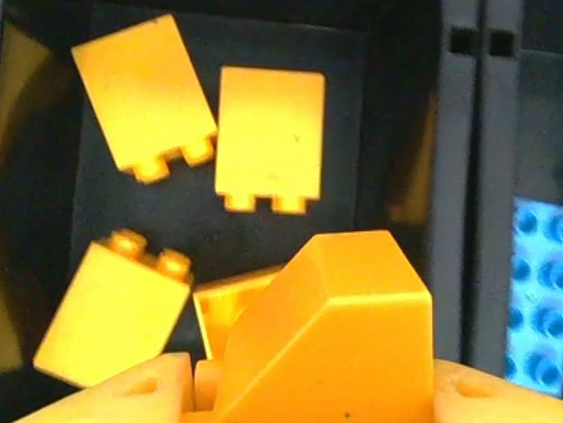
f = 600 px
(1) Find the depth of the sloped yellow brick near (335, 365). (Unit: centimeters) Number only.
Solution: 7.7
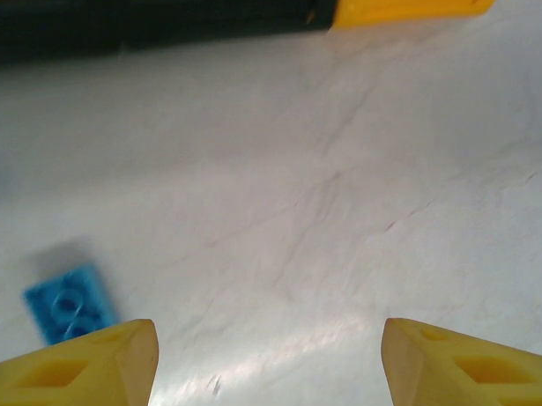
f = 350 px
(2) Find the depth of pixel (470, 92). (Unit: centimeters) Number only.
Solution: 27.1
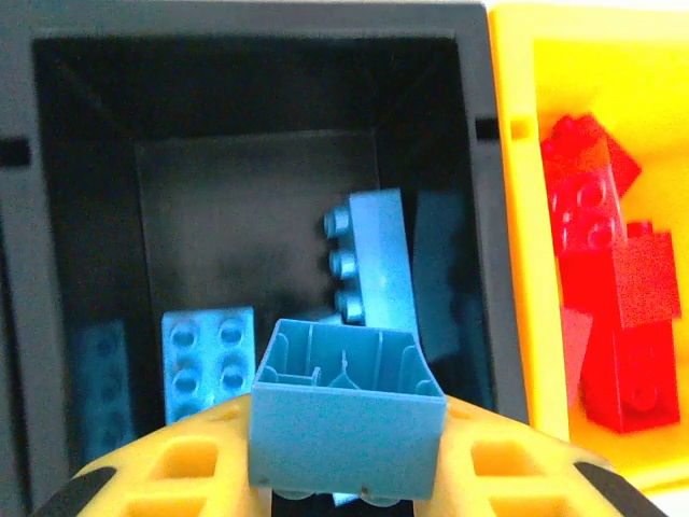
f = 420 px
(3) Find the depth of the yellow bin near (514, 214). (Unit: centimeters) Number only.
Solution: 11.1
